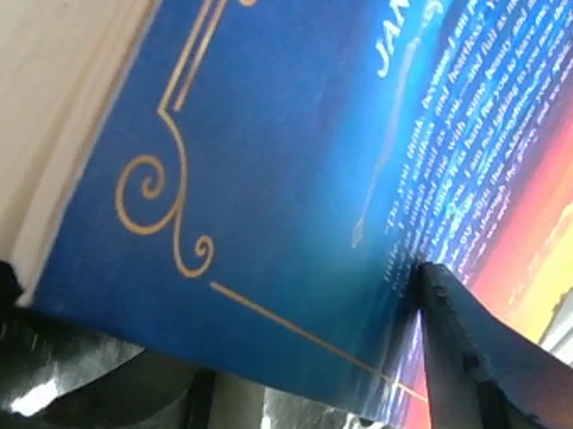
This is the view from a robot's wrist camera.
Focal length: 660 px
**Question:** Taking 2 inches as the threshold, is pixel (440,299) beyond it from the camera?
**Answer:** yes

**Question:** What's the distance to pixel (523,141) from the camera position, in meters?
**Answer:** ~0.163 meters

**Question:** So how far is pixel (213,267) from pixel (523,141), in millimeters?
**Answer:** ~104 millimeters

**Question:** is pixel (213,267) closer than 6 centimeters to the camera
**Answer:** no

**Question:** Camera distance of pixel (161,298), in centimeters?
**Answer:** ~8.4 centimeters

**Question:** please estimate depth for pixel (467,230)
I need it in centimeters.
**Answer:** ~15.5 centimeters

